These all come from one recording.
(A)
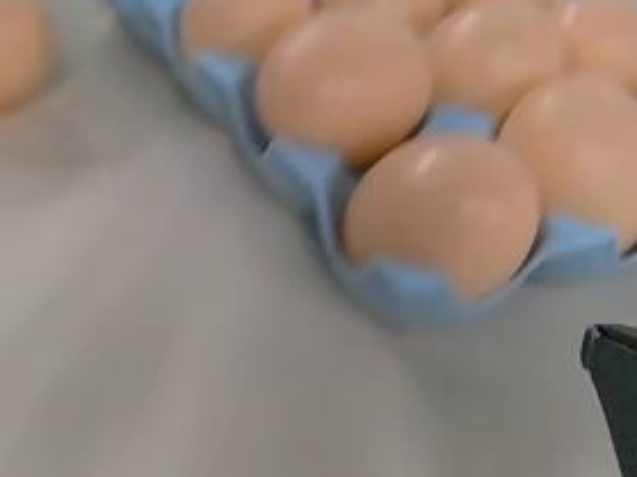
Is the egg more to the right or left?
Right

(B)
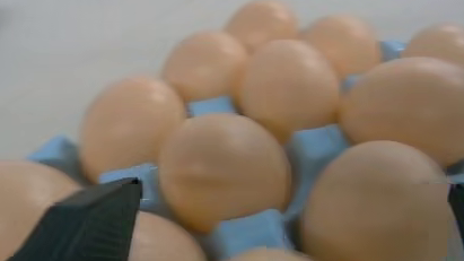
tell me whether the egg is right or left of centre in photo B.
Left

